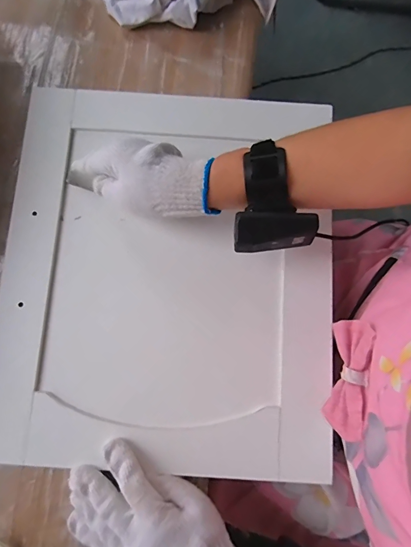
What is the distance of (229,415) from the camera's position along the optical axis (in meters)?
0.37

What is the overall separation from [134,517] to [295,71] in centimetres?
161.9

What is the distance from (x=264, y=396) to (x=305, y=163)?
22.1cm

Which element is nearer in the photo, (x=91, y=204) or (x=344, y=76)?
(x=91, y=204)

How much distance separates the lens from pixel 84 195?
0.40 metres

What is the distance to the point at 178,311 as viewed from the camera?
392mm

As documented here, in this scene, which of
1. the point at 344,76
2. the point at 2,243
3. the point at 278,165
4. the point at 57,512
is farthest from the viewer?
the point at 344,76

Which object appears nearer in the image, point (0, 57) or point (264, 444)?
point (264, 444)

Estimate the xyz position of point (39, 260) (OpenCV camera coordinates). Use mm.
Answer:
(-172, -13, 389)

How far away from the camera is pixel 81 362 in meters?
0.37

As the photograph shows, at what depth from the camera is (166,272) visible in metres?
0.39

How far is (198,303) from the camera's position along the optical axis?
39.3 centimetres

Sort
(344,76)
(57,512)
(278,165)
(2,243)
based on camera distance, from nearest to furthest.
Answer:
(278,165), (57,512), (2,243), (344,76)

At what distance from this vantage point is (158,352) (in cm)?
38.6

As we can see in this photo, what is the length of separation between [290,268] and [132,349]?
185 mm

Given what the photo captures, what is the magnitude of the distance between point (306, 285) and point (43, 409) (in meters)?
0.29

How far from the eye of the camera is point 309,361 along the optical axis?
14.77 inches

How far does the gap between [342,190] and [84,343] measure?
27.9 cm

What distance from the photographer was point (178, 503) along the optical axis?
0.33 m

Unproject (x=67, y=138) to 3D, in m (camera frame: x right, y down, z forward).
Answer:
(-0.152, -0.149, 0.413)

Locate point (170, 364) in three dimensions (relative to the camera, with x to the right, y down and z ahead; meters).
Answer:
(-0.036, 0.094, 0.385)

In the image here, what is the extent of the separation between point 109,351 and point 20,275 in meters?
0.12

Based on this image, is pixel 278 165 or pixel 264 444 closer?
pixel 278 165
